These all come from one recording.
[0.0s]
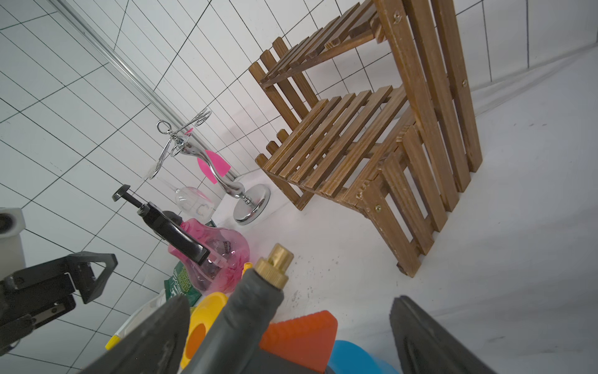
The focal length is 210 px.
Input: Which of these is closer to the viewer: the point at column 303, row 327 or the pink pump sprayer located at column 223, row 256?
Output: The nearer one is the point at column 303, row 327.
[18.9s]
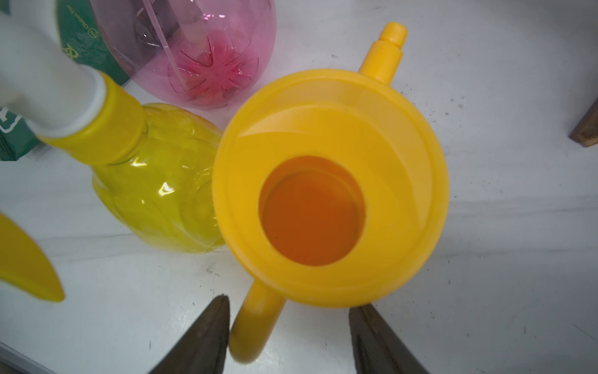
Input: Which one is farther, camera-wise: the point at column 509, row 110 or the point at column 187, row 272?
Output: It would be the point at column 509, row 110.
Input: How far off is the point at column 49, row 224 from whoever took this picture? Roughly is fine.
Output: Close to 8 inches.
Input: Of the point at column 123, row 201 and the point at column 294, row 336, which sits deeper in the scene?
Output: The point at column 294, row 336 is more distant.
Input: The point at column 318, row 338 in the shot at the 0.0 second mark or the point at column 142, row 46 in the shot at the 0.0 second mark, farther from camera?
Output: The point at column 142, row 46 in the shot at the 0.0 second mark is more distant.
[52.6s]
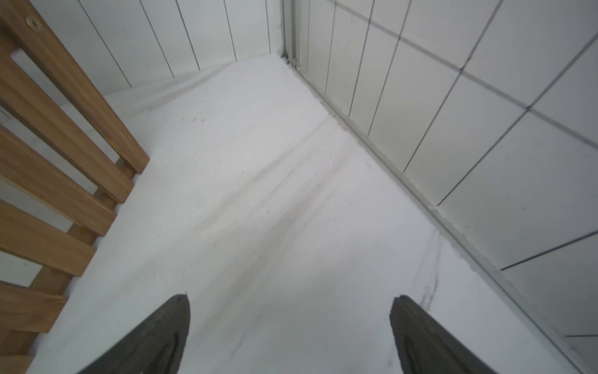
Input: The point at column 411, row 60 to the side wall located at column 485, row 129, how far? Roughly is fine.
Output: Just about 4 inches.
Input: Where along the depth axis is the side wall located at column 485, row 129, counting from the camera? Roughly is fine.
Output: Looks like 8 inches.
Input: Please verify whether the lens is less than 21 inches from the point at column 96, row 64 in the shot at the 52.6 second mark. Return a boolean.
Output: True
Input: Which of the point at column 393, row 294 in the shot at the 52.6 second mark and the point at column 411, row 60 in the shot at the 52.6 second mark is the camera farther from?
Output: The point at column 411, row 60 in the shot at the 52.6 second mark is more distant.
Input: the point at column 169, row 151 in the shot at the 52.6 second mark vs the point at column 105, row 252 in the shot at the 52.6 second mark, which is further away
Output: I'd go with the point at column 169, row 151 in the shot at the 52.6 second mark.
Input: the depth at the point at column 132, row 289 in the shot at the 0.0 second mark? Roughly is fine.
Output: The depth is 28 inches.
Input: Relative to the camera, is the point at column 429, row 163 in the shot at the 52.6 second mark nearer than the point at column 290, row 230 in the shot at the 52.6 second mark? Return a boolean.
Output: False
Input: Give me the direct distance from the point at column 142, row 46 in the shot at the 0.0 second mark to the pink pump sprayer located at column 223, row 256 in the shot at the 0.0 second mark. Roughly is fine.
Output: Somewhere around 28 inches.
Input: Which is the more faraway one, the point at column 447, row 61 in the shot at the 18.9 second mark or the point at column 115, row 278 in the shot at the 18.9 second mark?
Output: The point at column 447, row 61 in the shot at the 18.9 second mark sits farther back.
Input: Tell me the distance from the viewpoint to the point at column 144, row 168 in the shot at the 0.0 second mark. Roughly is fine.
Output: The camera is 31 inches from the point at column 144, row 168 in the shot at the 0.0 second mark.
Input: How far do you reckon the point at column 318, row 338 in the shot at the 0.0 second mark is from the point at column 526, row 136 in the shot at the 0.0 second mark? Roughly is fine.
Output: roughly 16 inches
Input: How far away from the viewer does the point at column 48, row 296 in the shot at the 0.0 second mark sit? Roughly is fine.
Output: About 9 inches from the camera.
